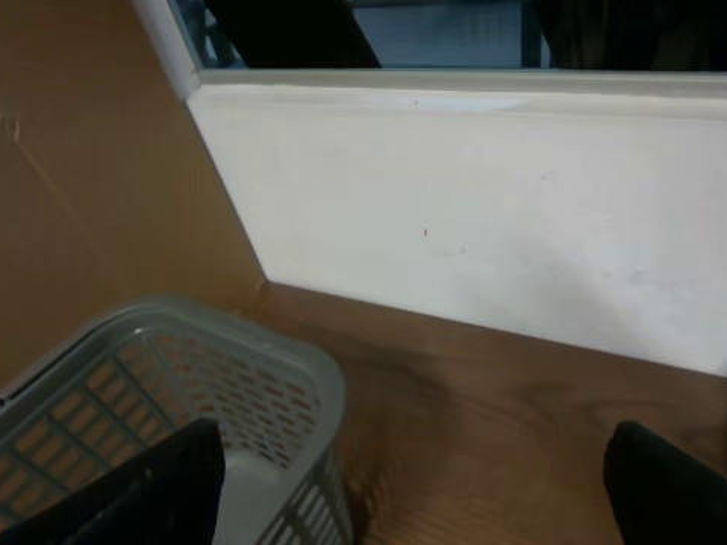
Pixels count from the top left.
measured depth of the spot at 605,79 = 48 cm.
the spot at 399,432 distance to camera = 66 cm.
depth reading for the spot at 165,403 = 57 cm.
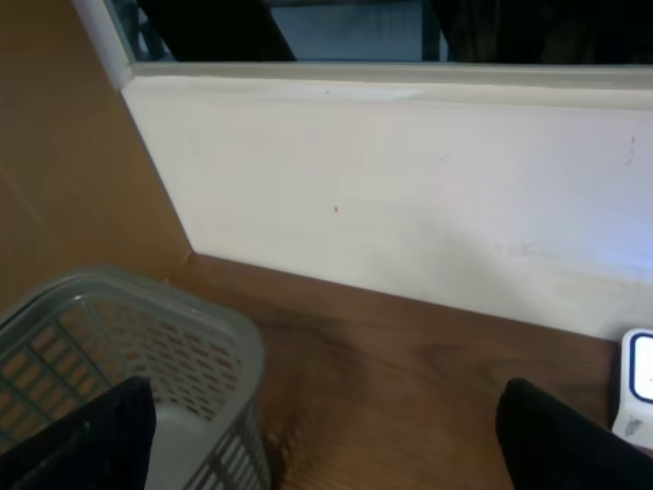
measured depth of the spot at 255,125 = 65 cm.
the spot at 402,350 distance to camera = 69 cm.
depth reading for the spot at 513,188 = 55 cm.
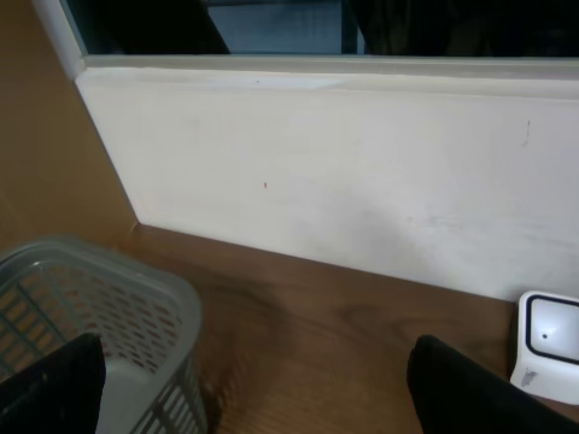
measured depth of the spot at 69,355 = 8 cm.
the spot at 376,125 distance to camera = 55 cm.
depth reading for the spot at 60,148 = 67 cm.
